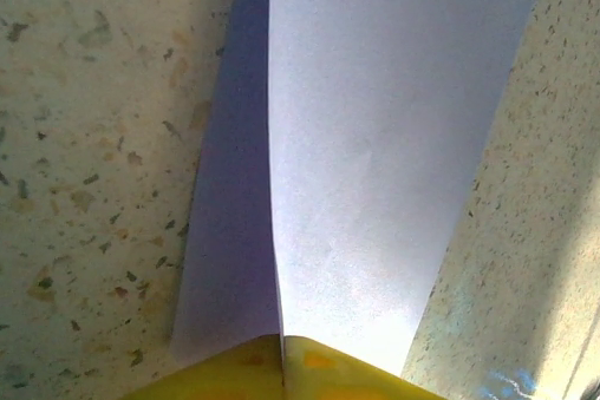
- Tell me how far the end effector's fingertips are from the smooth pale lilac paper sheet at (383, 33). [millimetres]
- Distance is 73 millimeters.
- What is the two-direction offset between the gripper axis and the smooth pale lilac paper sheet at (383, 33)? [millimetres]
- It's 22 millimeters right and 58 millimeters up in the gripper's frame.
